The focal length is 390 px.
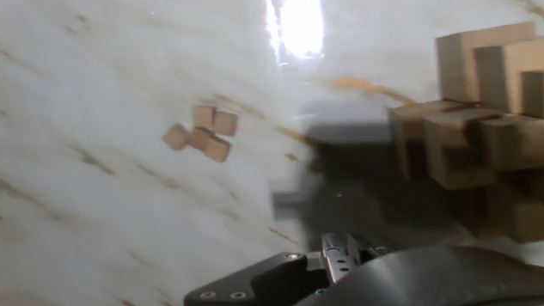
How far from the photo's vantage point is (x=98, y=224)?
0.439 m

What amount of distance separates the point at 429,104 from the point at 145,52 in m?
0.283

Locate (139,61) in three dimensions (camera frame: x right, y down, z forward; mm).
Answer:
(-135, -93, 399)

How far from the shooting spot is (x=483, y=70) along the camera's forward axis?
0.297 m

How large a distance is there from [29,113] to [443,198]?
0.444m

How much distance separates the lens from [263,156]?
1.335 ft

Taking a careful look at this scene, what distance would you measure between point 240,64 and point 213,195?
0.141 metres

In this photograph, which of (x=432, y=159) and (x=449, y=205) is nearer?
(x=432, y=159)

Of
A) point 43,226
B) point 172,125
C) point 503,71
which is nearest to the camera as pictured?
point 503,71

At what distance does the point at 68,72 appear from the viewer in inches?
16.04

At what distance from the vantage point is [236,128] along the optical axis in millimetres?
403

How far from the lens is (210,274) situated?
43.9 cm

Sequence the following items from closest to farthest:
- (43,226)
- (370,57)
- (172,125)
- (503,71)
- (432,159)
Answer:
(503,71)
(432,159)
(370,57)
(172,125)
(43,226)

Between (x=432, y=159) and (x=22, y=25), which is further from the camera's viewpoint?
(x=22, y=25)

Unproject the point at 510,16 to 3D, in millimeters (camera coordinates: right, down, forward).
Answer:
(222, -127, 361)

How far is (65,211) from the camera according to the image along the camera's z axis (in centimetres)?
44.0

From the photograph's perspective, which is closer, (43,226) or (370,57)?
(370,57)

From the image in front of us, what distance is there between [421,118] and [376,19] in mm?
114

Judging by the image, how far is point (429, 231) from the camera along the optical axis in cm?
40.6

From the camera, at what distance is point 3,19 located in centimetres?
40.2

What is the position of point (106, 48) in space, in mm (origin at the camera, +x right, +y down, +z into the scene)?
(-168, -106, 399)

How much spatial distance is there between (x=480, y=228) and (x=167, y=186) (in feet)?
1.016

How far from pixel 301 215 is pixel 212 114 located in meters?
0.141
